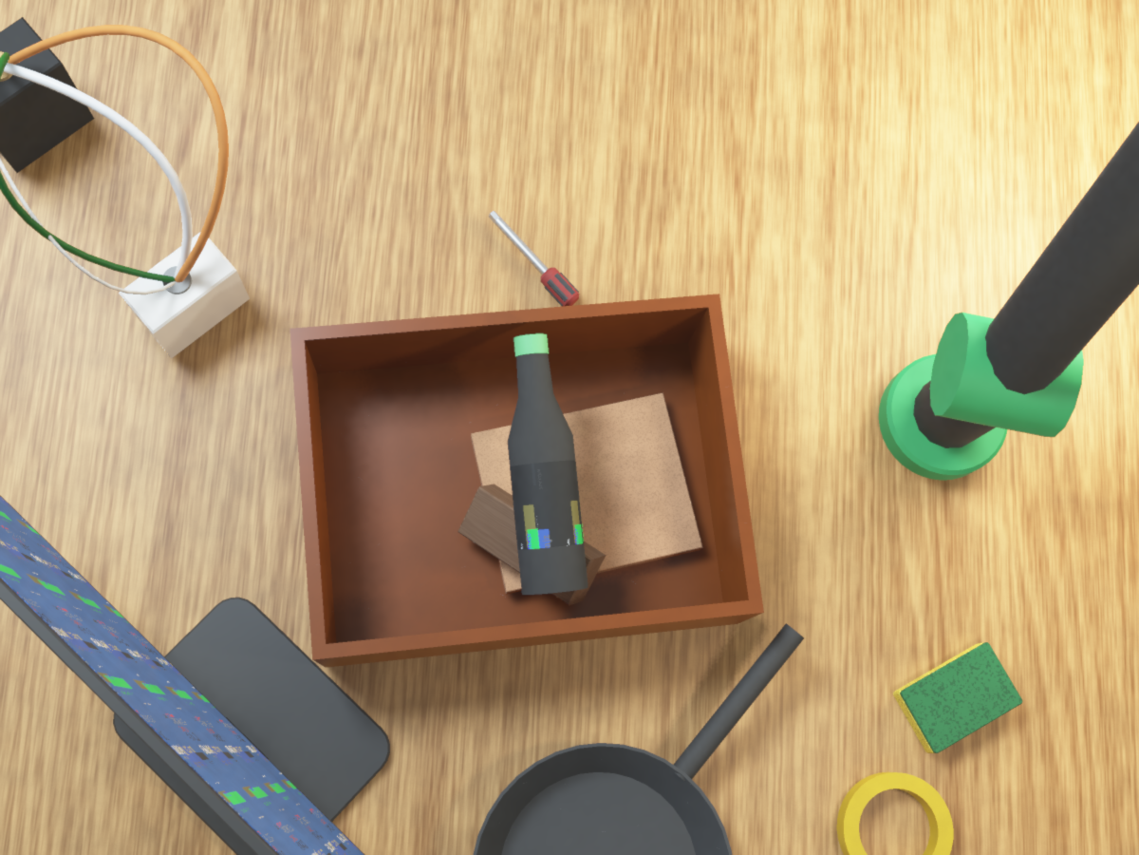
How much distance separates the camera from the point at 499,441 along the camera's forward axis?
134.7 cm

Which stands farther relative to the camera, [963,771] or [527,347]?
[963,771]

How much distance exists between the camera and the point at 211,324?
1364 mm

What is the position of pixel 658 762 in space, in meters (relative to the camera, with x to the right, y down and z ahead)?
(0.082, 0.309, 1.273)

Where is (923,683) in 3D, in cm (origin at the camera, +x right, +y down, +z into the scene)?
(33.9, 24.5, 132.2)

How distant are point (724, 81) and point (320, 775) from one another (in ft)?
2.706

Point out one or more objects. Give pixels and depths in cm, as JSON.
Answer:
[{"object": "sponge", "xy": [958, 697], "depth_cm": 132.2}]

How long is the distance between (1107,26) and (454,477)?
2.899 ft

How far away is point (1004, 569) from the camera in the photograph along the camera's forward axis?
1382 mm

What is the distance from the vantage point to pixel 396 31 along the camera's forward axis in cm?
146.3

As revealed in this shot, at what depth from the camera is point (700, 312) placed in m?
1.307

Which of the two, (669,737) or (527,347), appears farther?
(669,737)

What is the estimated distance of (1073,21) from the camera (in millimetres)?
1530

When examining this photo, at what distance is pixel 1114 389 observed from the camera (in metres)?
1.435

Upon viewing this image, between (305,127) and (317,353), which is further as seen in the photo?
(305,127)

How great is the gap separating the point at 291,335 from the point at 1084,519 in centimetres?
80.9

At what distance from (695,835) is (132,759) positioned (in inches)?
20.79

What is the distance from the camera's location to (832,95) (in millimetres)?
1486
